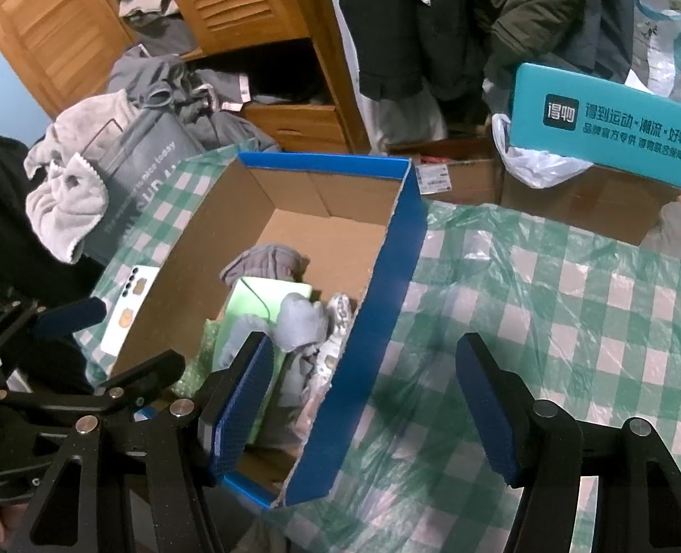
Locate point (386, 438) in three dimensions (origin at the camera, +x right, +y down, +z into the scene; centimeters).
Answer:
(3.9, 14.6, 28.8)

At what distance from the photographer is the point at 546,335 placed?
0.29 meters

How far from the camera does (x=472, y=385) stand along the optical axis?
3.89 inches

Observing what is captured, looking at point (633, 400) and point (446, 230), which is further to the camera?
point (446, 230)

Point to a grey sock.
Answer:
(267, 262)

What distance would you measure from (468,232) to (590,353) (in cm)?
18.2

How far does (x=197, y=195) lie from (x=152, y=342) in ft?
1.03

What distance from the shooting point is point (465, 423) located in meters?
0.28

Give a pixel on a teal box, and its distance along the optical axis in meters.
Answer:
[612,129], 0.356 meters

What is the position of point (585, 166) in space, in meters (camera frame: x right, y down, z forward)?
(0.369, -0.162, 0.414)

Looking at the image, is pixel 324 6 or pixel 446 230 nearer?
pixel 446 230

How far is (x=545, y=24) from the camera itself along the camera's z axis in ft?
1.02

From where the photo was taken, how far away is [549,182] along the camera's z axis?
45.1 cm

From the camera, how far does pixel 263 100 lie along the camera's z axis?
0.96 metres

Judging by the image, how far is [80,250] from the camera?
49.7 cm

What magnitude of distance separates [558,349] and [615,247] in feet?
0.43

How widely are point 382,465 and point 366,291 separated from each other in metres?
0.16

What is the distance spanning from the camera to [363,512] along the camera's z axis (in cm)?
25.8

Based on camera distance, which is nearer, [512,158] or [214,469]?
[214,469]
